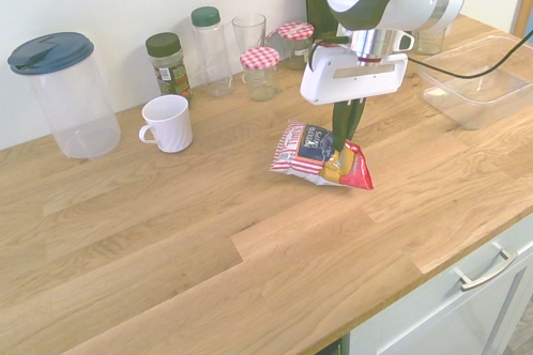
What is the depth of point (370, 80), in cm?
66.1
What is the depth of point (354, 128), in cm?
69.9
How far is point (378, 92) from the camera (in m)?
0.685
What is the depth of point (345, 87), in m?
0.630
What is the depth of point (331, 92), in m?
0.616
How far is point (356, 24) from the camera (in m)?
0.477
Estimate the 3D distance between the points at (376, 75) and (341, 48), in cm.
8.5
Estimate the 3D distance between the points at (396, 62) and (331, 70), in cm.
14.5
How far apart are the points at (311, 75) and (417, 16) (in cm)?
16.8
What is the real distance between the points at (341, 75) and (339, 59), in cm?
3.0
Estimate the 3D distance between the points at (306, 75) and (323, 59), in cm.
3.7
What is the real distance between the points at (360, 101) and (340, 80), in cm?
7.5
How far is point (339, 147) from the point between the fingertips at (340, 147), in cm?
1.4
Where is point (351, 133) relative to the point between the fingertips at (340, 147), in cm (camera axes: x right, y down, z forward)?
1.6, -2.4, -1.6
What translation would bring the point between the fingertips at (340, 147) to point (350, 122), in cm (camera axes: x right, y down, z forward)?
1.3, -4.2, -2.3
